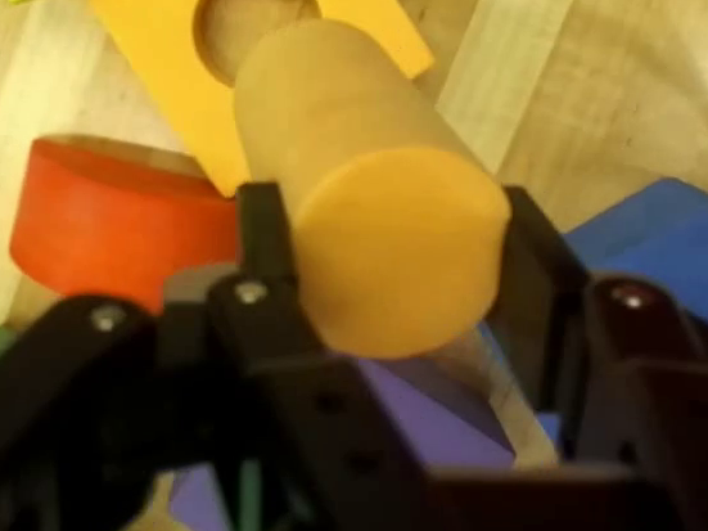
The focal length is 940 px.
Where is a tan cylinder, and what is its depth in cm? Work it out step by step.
Position in the image: (400, 210)
Edge pixels: (290, 215), (465, 147)
Size in pixels = √((465 - 290)² + (215 - 147)²) = 188 px
Real size ≈ 3.0 cm
Depth = focal length · real size / size in pixels = 940 · 3.0 / 188 = 15.0 cm
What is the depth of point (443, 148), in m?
0.148
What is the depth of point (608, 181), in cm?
29.8
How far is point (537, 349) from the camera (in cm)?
14.0
